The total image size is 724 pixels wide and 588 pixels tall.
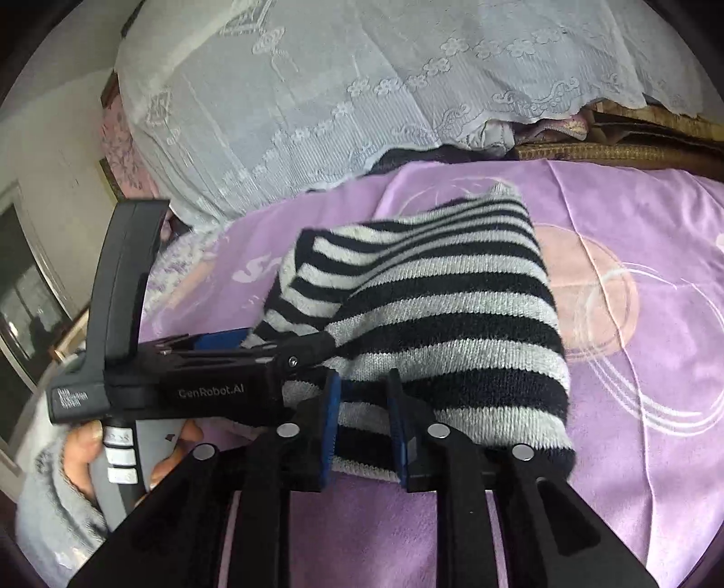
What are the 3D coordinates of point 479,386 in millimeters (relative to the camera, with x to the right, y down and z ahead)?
(44, 29, 97)

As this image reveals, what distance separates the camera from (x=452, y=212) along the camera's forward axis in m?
0.220

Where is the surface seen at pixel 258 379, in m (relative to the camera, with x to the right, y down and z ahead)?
(-0.044, 0.029, 0.108)

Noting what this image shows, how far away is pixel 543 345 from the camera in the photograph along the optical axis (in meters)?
0.099

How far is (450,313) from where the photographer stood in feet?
0.402

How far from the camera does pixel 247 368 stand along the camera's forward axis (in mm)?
106

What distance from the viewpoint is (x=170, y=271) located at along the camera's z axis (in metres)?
0.692

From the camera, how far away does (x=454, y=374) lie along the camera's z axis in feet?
0.347

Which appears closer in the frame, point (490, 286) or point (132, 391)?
point (132, 391)

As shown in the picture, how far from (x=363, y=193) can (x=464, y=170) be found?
169 millimetres

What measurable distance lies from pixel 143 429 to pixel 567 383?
7.22 inches

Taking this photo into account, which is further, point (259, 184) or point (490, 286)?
point (259, 184)

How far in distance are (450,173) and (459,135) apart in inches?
6.46

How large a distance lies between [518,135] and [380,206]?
1.094ft

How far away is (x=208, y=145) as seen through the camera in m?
0.617

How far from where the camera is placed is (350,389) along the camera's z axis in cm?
13.6

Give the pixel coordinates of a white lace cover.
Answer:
(362, 91)

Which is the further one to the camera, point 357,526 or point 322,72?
point 322,72
